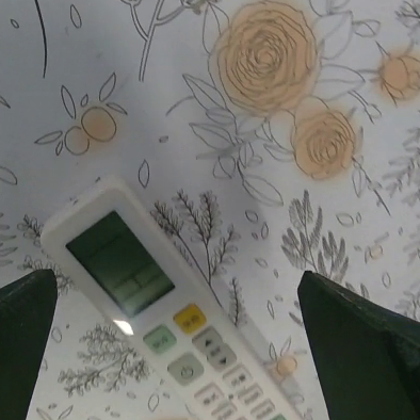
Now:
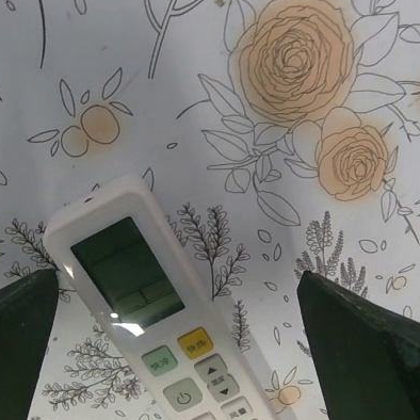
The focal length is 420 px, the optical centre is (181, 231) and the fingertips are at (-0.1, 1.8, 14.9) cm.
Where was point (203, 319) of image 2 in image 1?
[193, 296]
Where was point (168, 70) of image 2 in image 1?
[156, 73]
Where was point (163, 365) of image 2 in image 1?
[163, 343]
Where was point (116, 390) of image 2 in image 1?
[126, 372]
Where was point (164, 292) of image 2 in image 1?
[155, 276]
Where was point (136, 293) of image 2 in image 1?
[131, 280]
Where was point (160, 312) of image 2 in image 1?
[154, 295]
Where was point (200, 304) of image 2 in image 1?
[190, 283]
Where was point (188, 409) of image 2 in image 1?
[192, 383]
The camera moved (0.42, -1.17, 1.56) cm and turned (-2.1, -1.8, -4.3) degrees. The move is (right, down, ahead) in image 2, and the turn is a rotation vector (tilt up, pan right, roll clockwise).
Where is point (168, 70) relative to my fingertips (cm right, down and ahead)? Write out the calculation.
Match in image 1: (156, 73)
Lens distortion: small
Without the rotation = (156, 73) rotated by (2.1, 1.8, 4.3) degrees = (182, 54)
Parallax in y = 54 - 70 = -16 px
Pixels from centre = 54 - 231 = -177 px
Depth = (focal length × move down - pixels from centre × move ahead) / parallax = (420 × (-1.17) - (-177) × 1.56) / (-16) = (-491.4 - (-276.12)) / (-16) = -215.28 / (-16) = 13.5 cm
Right of the camera = (x - centre x) × depth / focal length = (168 - 181) × 13.5 / 420 = -0.4 cm
Down from the camera = (y - centre y) × depth / focal length = (70 - 231) × 13.5 / 420 = -5.2 cm
From the fingertips = (right, down, depth) - fingertips = (-0.4, -5.2, 13.5) - (-0.1, 1.8, 14.9) = (-0.3, -7.0, -1.4) cm
Is that point where the fingertips would close? no
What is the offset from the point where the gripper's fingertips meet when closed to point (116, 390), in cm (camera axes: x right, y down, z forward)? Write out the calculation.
Match in image 1: (126, 372)
Lens distortion: small
Without the rotation = (126, 372) rotated by (2.1, 1.8, 4.3) degrees = (130, 351)
Parallax in y = 351 - 390 = -39 px
Pixels from centre = 351 - 231 = 120 px
Depth = (focal length × move down - pixels from centre × move ahead) / parallax = (420 × (-1.17) - 120 × 1.56) / (-39) = (-491.4 - 187.2) / (-39) = -678.6 / (-39) = 17.4 cm
Right of the camera = (x - centre x) × depth / focal length = (116 - 181) × 17.4 / 420 = -2.7 cm
Down from the camera = (y - centre y) × depth / focal length = (390 - 231) × 17.4 / 420 = 6.6 cm
From the fingertips = (right, down, depth) - fingertips = (-2.7, 6.6, 17.4) - (-0.1, 1.8, 14.9) = (-2.6, 4.8, 2.5) cm
Is that point where the fingertips would close? no
